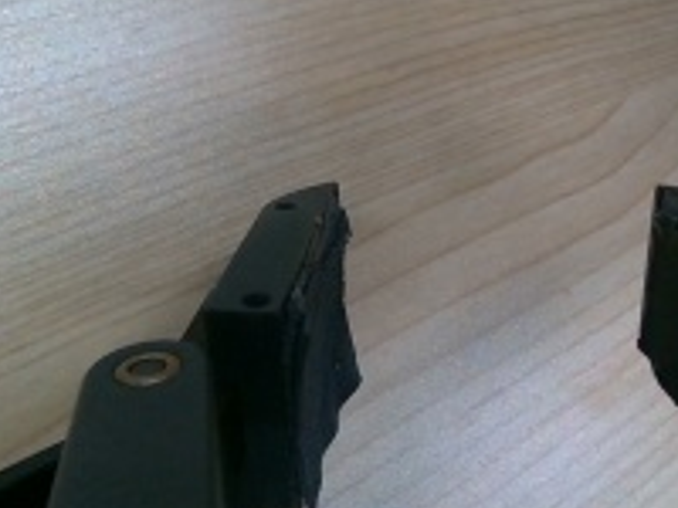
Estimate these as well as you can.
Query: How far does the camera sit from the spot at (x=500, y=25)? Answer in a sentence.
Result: That's 13.8 cm.
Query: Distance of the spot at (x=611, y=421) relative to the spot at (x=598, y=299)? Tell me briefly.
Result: About 2.6 cm apart.
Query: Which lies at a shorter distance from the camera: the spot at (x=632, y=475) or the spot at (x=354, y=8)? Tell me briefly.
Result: The spot at (x=354, y=8), it seems.
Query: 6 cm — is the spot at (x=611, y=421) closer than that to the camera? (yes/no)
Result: no
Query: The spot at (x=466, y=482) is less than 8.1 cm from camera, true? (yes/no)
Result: no
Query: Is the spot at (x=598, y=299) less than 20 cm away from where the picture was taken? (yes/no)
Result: yes
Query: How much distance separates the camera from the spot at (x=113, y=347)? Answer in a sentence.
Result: I'd estimate 11.6 cm.
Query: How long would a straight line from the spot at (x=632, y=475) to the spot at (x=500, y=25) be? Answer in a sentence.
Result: That's roughly 9.7 cm.
